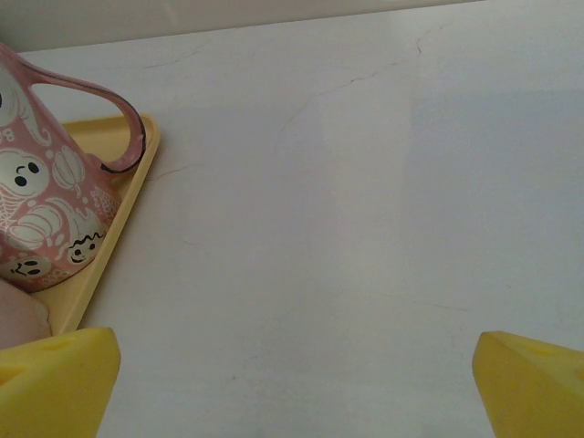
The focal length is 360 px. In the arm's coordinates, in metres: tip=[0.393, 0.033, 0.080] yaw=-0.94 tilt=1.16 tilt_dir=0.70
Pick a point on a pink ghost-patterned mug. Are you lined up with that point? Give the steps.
Pink ghost-patterned mug: pixel (50, 205)
Going straight down, the gripper lands at: (320, 405)
Error right in the image ≈ -0.129 m
Error up in the image ≈ 0.084 m
Image right, in the arm's axes = (cos(yaw), sin(yaw)) = (cos(-0.94), sin(-0.94)) = (0.590, -0.808)
Image up, in the arm's axes = (-sin(yaw), cos(yaw)) = (0.808, 0.590)
Move = error right × image right + error up × image up = -0.129 × (0.590, -0.808) + 0.084 × (0.808, 0.590) = (-0.008, 0.154) m
New position = tip + move = (0.393, 0.033) + (-0.008, 0.154) = (0.385, 0.187) m
Distance to move = √((-0.008)² + 0.154²) = 0.154 m
Lined up (within 0.02 m)? 0.154 ≥ 0.02, so no
